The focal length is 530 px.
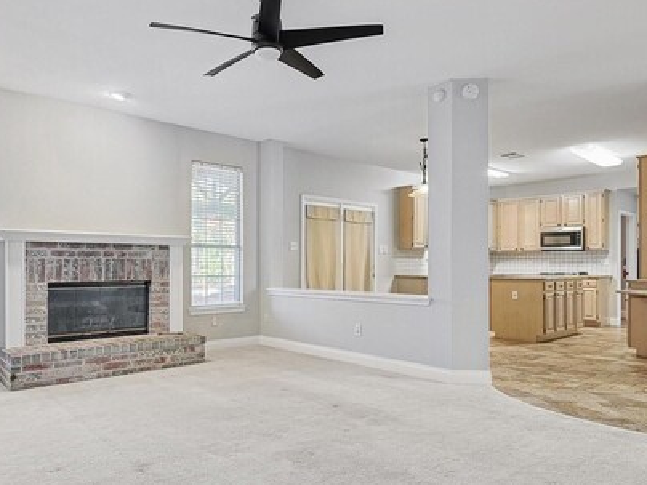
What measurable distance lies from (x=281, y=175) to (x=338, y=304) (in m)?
2.09

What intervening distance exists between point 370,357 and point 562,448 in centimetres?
256

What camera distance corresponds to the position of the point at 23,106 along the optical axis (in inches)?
197

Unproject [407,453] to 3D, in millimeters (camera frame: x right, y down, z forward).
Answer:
(475, 1211, 3033)

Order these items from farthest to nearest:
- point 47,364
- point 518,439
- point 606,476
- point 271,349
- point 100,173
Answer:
point 271,349, point 100,173, point 47,364, point 518,439, point 606,476

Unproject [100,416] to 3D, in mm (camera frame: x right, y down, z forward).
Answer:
(-1585, 1236, 3614)

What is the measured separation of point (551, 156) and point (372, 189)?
2782mm

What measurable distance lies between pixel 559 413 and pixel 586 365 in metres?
2.24

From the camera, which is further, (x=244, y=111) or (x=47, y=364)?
(x=244, y=111)

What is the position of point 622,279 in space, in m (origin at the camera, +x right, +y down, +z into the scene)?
(5.39, 0.68, 9.99)

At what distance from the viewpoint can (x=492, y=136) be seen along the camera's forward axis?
688 centimetres

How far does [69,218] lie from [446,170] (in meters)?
3.76

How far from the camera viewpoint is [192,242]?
6.43 meters

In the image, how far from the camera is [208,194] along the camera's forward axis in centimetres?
662

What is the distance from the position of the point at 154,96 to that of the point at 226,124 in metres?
1.17

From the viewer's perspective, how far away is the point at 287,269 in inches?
289

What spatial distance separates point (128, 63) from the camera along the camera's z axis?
431 cm

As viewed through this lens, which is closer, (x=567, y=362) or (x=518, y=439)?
(x=518, y=439)

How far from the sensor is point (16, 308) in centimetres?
475

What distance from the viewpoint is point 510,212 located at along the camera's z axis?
10262 mm

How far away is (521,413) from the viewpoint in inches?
154

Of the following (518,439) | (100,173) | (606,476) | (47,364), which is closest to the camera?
(606,476)

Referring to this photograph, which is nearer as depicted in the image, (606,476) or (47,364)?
(606,476)
